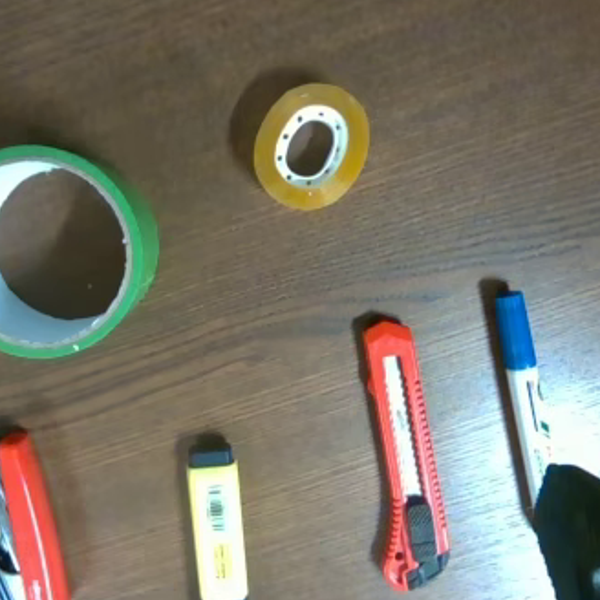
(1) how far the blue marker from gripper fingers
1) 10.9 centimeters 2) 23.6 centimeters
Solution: 2) 23.6 centimeters
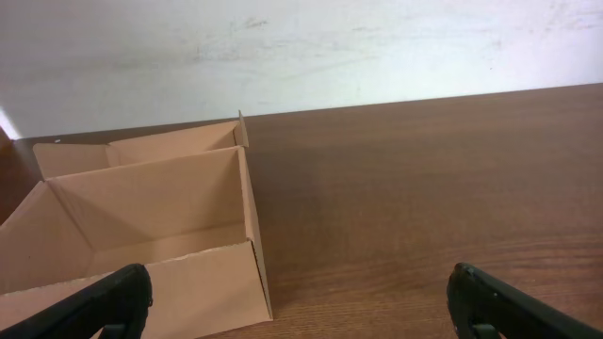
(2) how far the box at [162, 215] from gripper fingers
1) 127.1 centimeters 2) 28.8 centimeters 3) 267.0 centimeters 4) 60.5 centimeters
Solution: 2) 28.8 centimeters
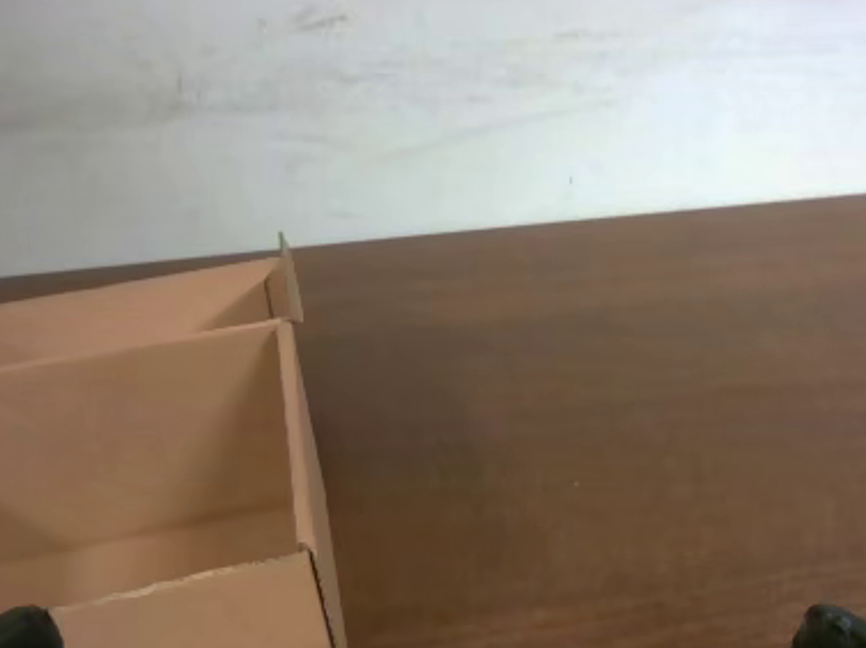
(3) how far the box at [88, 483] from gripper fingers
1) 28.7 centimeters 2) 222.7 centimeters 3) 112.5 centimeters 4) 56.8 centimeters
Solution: 1) 28.7 centimeters
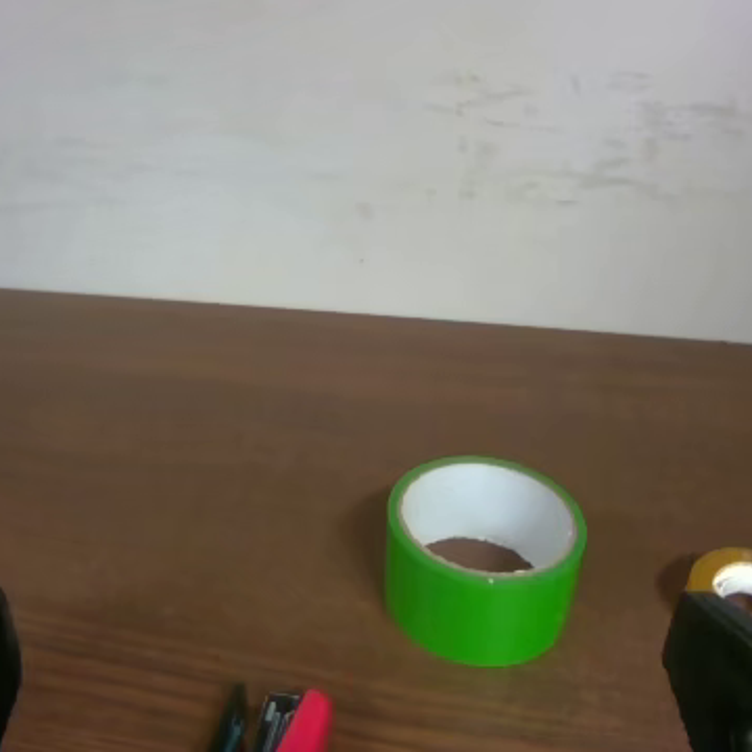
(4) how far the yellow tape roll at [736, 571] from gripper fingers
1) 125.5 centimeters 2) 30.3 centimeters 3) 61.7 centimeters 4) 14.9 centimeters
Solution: 2) 30.3 centimeters
